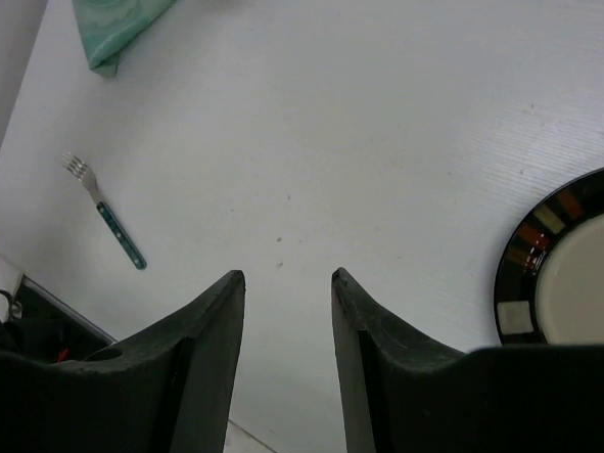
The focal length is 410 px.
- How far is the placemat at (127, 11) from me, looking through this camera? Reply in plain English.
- From the lens, the placemat at (127, 11) is about 54.1 centimetres away.
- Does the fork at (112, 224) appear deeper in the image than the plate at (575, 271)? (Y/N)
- Y
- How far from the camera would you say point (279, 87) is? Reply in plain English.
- The depth of point (279, 87) is 44.3 centimetres.
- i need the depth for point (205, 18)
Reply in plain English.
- Looking through the camera, point (205, 18) is about 49.3 centimetres away.
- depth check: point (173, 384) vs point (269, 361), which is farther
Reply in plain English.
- In terms of distance to the camera, between point (173, 384) and point (269, 361) the larger belongs to point (269, 361).
